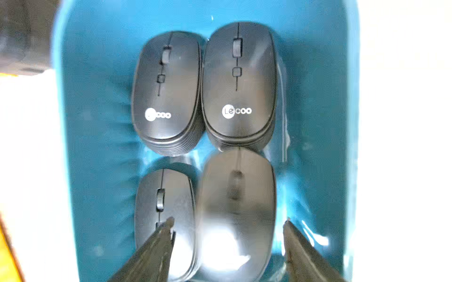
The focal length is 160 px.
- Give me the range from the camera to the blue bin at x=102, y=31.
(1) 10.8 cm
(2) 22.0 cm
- 1
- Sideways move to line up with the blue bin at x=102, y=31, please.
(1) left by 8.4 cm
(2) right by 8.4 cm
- 1
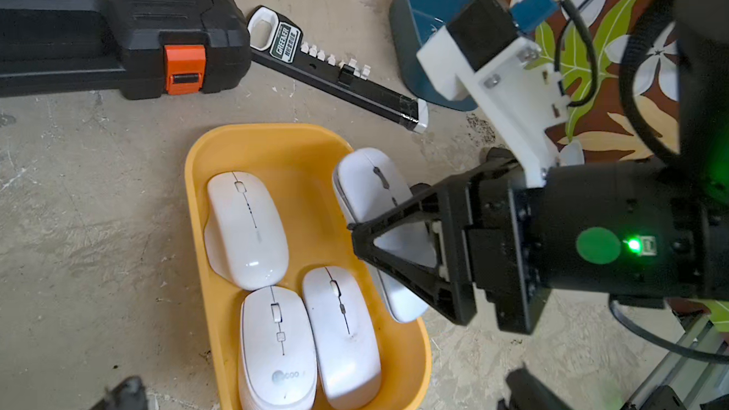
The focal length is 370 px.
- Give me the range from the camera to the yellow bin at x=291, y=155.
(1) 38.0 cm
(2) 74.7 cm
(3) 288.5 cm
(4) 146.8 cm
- 1
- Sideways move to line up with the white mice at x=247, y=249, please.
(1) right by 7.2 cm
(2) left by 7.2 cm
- 2
